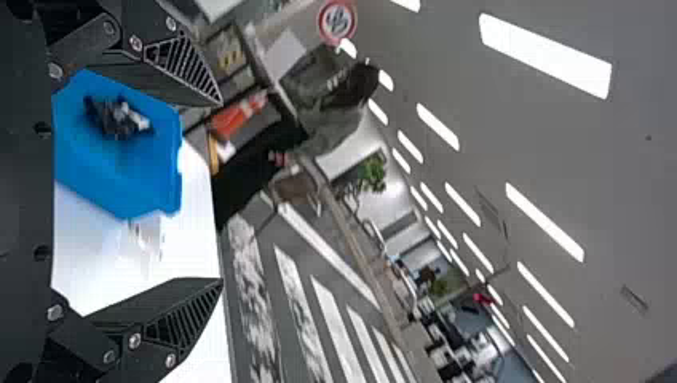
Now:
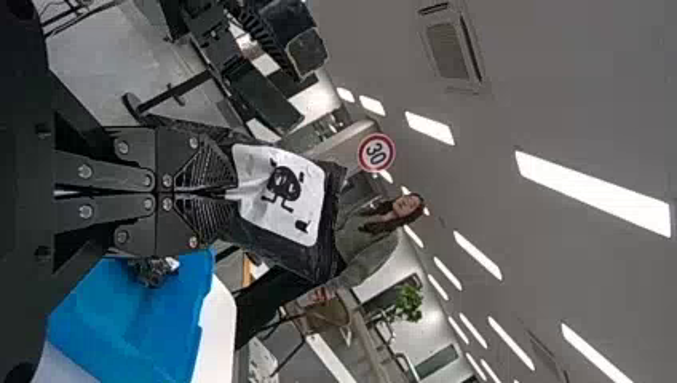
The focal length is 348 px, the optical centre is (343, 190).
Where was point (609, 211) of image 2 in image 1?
[559, 76]
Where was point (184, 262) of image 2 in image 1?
[152, 120]
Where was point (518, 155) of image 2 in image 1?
[483, 19]
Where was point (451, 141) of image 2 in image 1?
[416, 6]
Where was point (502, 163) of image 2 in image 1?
[466, 30]
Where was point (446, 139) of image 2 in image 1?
[411, 5]
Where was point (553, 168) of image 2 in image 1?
[514, 33]
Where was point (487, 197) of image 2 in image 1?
[450, 67]
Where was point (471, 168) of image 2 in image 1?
[436, 36]
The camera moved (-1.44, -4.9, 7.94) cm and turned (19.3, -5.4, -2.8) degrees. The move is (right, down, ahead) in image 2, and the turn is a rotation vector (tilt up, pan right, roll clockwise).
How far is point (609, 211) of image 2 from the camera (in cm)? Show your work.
Match in image 1: (559, 76)
Lens distortion: small
With the camera's turn undone = (559, 76) rotated by (-19.3, 5.4, 2.8) degrees = (598, 205)
Disparity in x = 598 - 609 = -11 px
Pixels from centre = 598 - 343 = 255 px
Depth = (focal length * move right - pixels from centre * move ahead) / disparity = (348 * (-1.44) - 255 * 7.94) / (-11) = (-501.12 - 2024.7) / (-11) = -2525.82 / (-11) = 229.6 cm
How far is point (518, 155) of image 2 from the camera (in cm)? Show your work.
Match in image 1: (483, 19)
Lens distortion: small
With the camera's turn undone = (483, 19) rotated by (-19.3, 5.4, 2.8) degrees = (512, 151)
Disparity in x = 512 - 518 = -6 px, too small to triangulate
Estimated depth: about 292.4 cm
